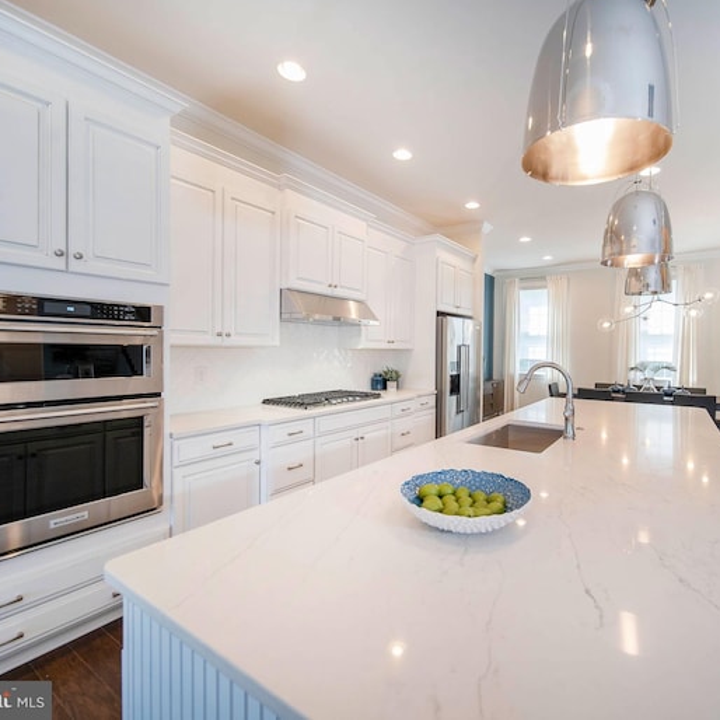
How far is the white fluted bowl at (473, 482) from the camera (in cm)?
109.3
